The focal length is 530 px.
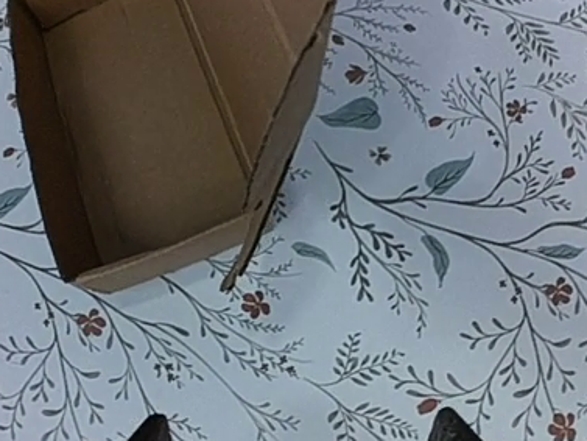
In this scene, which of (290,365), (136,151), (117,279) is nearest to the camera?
(117,279)

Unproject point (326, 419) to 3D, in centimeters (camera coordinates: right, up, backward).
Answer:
(1.6, -10.1, -25.5)

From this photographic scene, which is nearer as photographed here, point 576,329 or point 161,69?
point 576,329

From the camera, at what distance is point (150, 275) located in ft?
0.84

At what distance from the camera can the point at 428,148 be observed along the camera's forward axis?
28.2cm

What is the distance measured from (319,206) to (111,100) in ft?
0.44

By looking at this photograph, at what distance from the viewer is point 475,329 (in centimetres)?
26.2

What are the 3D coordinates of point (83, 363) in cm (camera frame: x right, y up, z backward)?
(-11.1, -7.8, -26.2)

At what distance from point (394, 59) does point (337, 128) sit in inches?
2.17

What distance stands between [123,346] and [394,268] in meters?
0.15

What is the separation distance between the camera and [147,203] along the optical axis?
0.28 m

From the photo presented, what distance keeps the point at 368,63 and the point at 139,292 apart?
7.05 inches

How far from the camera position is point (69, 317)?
26.6cm

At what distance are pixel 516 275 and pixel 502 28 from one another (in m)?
0.15

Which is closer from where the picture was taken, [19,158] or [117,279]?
[117,279]

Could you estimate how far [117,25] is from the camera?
29.7 centimetres

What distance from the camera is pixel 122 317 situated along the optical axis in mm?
266

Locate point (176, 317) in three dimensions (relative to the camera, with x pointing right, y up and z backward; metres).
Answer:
(-0.060, -0.050, -0.266)

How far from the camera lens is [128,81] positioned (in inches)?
11.43

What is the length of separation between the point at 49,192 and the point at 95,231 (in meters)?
0.04

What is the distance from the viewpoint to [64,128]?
0.933 feet

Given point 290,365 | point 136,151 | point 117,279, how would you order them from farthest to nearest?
point 136,151, point 290,365, point 117,279
